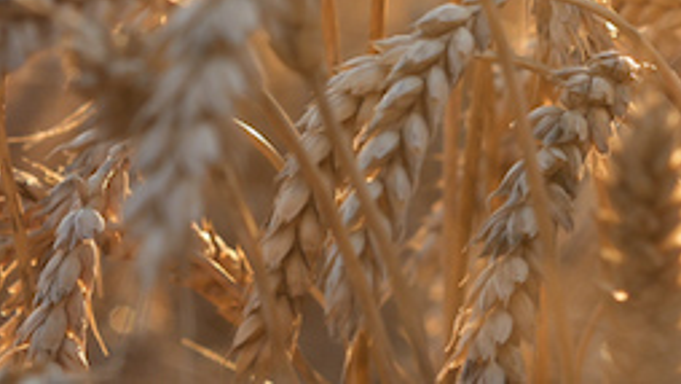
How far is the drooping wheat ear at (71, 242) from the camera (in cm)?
83.8
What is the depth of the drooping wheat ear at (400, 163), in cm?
79.8
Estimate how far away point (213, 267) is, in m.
0.911
